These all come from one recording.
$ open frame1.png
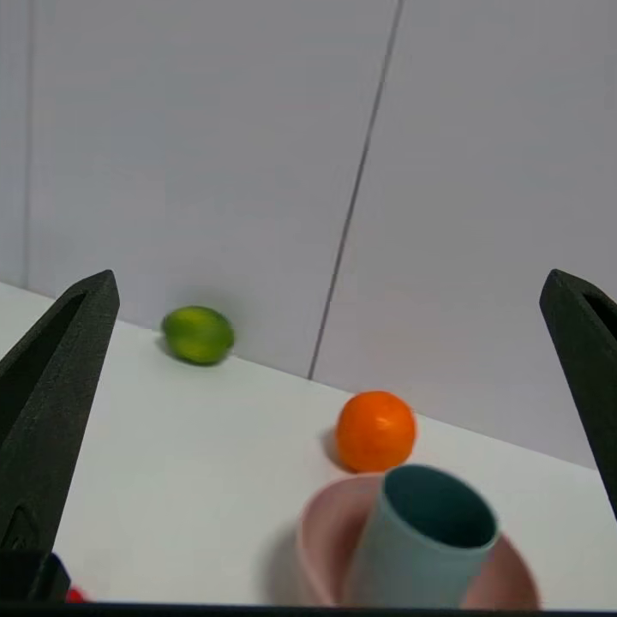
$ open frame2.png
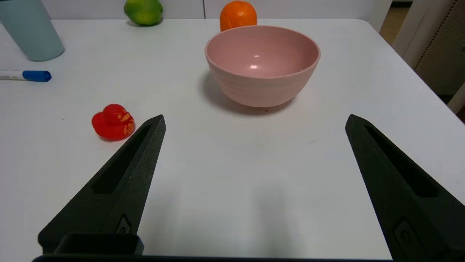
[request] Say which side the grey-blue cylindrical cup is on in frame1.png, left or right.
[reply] Right
